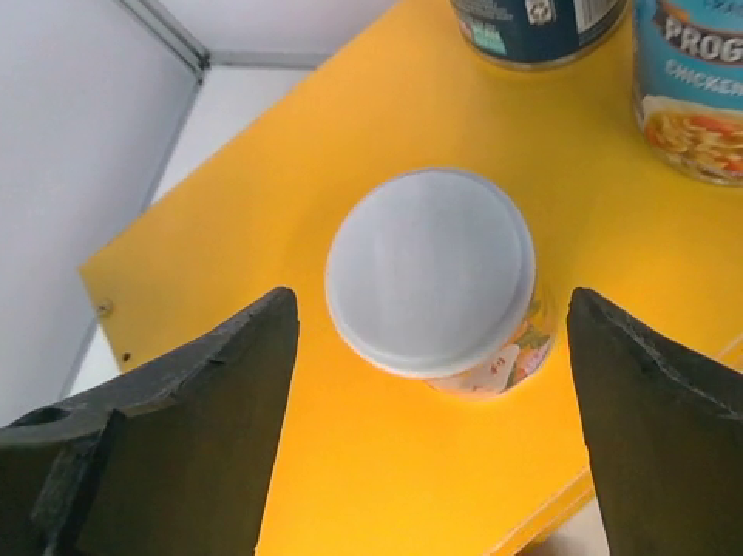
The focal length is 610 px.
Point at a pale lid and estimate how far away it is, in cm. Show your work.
Pixel: (428, 277)
Opposite edges: (334, 322), (526, 226)
Apparent size = √((526 - 334)² + (322 - 226)²) = 215 px
Actual size ≈ 6.6 cm
Distance = focal length × actual size / apparent size = 610 × 6.6 / 215 = 18.7 cm
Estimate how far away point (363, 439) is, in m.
0.243
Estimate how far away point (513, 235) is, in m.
0.180
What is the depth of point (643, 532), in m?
0.096
